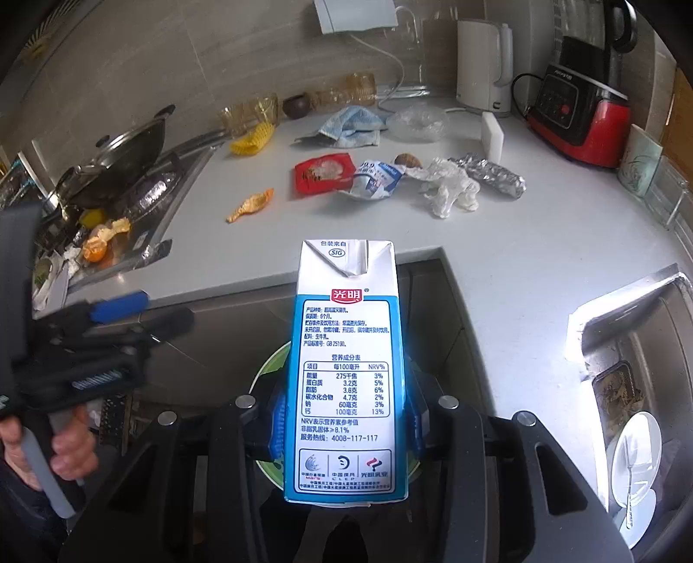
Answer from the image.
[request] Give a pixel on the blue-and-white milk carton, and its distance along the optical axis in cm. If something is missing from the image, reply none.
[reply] (347,368), 8.6 cm
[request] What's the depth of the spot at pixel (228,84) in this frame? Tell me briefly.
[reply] The camera is 52.0 cm from the spot at pixel (228,84).
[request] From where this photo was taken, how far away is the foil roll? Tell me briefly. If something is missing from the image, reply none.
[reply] I'd estimate 31.7 cm.
